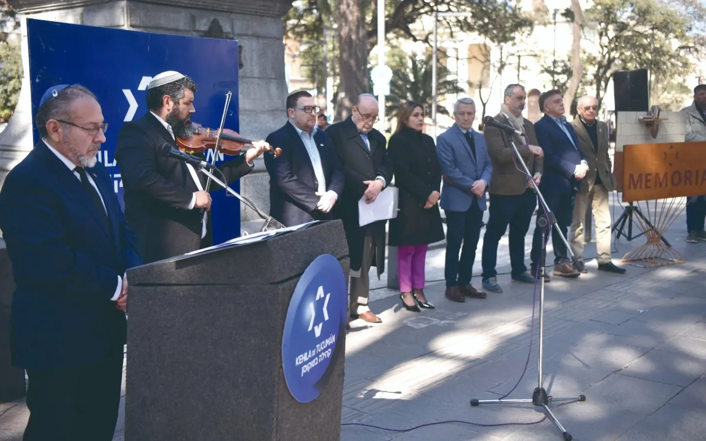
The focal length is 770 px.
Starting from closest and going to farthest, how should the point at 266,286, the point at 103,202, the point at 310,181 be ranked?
the point at 266,286
the point at 103,202
the point at 310,181

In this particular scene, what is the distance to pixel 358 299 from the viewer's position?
7.00m

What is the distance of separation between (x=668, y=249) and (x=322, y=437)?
820 centimetres

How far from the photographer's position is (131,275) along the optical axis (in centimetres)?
271

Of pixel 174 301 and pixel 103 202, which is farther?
pixel 103 202

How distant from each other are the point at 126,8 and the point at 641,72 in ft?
25.5

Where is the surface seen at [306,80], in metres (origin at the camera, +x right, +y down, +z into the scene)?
(-4.78, -14.35, 78.25)

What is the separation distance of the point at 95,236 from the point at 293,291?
3.03 feet

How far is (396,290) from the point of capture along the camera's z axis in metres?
8.18

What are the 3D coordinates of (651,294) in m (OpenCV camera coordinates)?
(3.13, 0.77, 8.02)

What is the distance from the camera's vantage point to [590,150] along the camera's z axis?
353 inches

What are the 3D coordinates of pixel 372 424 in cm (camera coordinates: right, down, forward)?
(12, 122, 459)

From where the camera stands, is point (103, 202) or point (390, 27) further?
point (390, 27)

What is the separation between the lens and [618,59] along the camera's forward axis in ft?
147

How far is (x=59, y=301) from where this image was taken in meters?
2.96

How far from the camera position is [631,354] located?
5.98 meters

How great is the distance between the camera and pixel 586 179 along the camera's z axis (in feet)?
29.5

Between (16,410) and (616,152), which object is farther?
(616,152)

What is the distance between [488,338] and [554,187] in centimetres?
280

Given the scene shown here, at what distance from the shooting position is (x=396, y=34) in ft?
103

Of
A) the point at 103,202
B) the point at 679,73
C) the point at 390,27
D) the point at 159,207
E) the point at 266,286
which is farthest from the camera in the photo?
the point at 679,73

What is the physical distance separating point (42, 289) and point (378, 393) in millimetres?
2765

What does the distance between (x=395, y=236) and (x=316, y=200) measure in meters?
1.37
